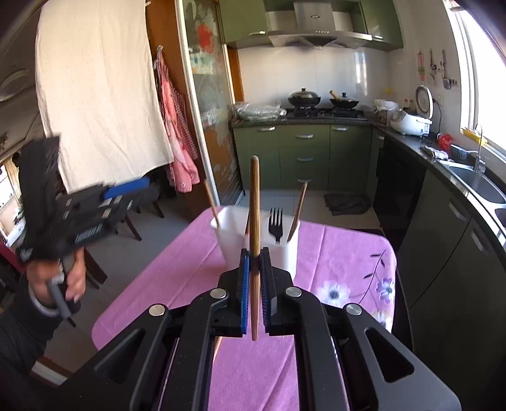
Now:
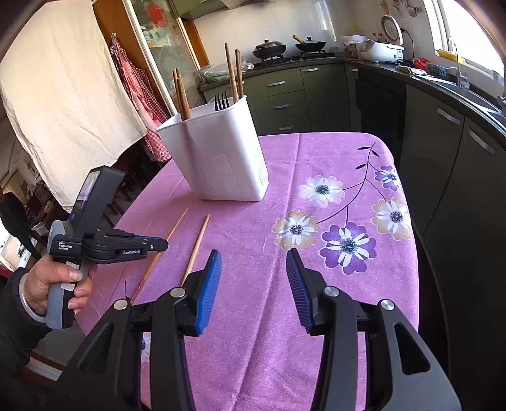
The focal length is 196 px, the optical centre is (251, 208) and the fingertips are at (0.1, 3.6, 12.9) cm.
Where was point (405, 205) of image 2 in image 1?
[391, 316]
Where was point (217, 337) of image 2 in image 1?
[242, 391]
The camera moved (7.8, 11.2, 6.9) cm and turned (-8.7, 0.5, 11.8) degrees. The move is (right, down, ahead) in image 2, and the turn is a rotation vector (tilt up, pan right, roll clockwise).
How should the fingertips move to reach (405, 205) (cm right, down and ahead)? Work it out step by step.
Same point in image 1: (391, 316)
Lens distortion: too large to triangulate
Depth by eye ≈ 21.5 cm
Right of the camera ≈ 22.1 cm
Down from the camera ≈ -0.4 cm
Offset = (right, down, depth) − fingertips = (22.1, -0.4, 21.5) − (0.1, 3.6, 12.9) = (22.0, -4.0, 8.6) cm
Between the fingers? no
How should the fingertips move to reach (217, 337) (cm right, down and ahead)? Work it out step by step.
Same point in image 1: (242, 391)
Lens distortion: too large to triangulate
Depth by eye ≈ 17.8 cm
Right of the camera ≈ -3.7 cm
Down from the camera ≈ 14.2 cm
Offset = (right, down, depth) − fingertips = (-3.7, 14.2, 17.8) − (0.1, 3.6, 12.9) = (-3.8, 10.6, 4.9) cm
Between the fingers? no
